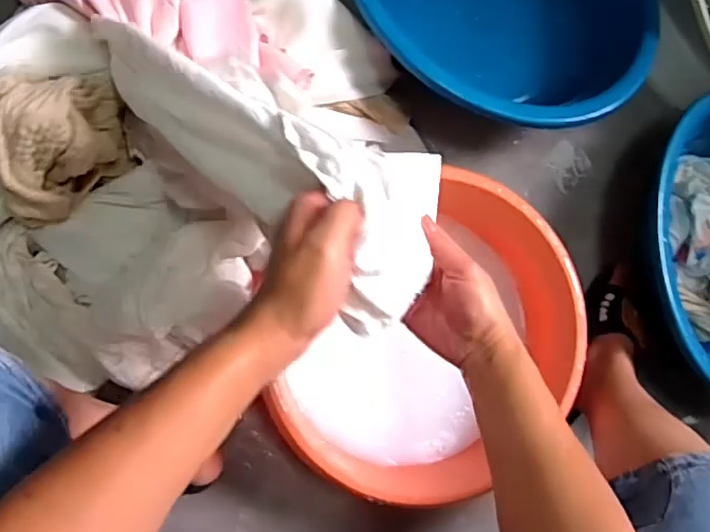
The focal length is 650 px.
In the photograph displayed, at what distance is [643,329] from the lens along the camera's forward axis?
0.816m

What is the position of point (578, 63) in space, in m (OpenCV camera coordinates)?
(0.355, -0.302, 0.939)

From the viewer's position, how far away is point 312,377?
844mm

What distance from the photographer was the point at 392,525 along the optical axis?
811mm

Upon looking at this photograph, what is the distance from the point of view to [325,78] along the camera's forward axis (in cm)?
73.6

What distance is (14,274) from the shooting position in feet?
2.162

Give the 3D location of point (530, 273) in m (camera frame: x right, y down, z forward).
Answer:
(0.213, 0.012, 0.775)

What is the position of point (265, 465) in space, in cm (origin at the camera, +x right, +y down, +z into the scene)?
(-10.5, 25.0, 78.2)

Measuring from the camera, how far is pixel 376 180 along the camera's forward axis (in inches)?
15.75

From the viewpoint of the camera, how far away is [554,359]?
753 mm

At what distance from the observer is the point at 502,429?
1.479 ft

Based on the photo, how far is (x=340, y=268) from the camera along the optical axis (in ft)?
1.220
